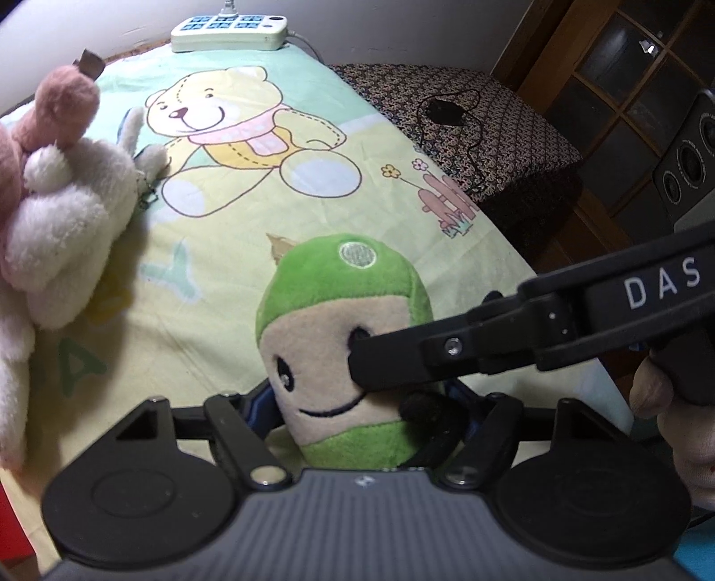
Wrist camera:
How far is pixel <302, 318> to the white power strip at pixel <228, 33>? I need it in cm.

That's roughly 44.5 centimeters.

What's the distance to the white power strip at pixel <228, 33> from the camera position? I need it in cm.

Roughly 31.3 centimeters.

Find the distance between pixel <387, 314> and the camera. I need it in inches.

Its depth is about 4.8 inches.

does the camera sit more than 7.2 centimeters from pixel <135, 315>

Yes.

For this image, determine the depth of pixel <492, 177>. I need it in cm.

Maybe 57.0 centimeters.

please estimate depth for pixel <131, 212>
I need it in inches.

6.7 inches, roughly.

